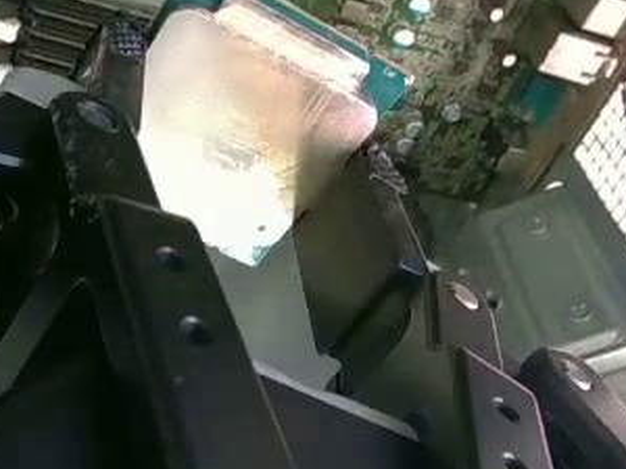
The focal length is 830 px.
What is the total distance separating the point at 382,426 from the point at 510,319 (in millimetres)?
221

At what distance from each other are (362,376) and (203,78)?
0.180 feet

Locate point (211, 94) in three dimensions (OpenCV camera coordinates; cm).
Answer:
(-1.7, -2.4, 14.0)

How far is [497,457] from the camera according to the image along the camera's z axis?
3.52 inches

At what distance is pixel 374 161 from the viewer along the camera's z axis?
0.151 meters

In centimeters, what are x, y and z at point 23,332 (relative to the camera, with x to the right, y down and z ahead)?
(-3.4, 1.2, 9.5)

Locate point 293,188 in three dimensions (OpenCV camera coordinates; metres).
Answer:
(-0.004, -0.009, 0.155)

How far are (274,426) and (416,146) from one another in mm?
309

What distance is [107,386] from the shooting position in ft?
0.249

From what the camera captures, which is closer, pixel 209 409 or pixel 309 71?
pixel 209 409

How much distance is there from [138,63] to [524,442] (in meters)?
0.079

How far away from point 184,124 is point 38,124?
3.8 cm

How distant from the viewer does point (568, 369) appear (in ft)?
0.390

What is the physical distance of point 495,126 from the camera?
14.26 inches

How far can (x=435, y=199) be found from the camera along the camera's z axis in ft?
1.279

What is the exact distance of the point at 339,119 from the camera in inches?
5.76

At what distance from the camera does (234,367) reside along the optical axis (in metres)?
0.077

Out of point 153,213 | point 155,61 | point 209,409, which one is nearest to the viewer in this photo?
point 209,409

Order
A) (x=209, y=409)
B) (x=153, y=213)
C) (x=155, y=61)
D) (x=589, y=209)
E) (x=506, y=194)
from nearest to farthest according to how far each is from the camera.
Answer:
1. (x=209, y=409)
2. (x=153, y=213)
3. (x=155, y=61)
4. (x=589, y=209)
5. (x=506, y=194)

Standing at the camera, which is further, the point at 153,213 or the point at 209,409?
the point at 153,213

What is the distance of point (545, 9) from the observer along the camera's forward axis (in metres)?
0.332

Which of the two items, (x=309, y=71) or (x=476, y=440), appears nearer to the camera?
(x=476, y=440)
